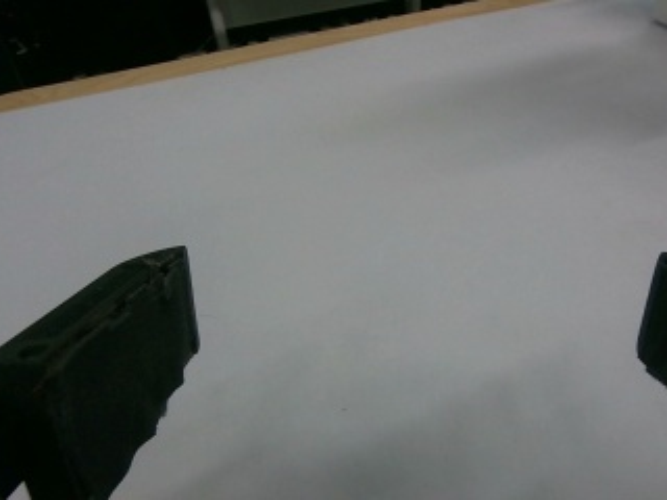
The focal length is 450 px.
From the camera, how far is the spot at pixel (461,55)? It's about 0.377 meters away.
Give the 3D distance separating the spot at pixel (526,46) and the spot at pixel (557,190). About 0.211 meters, straight-line.
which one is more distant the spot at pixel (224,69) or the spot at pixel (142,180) My answer is the spot at pixel (224,69).
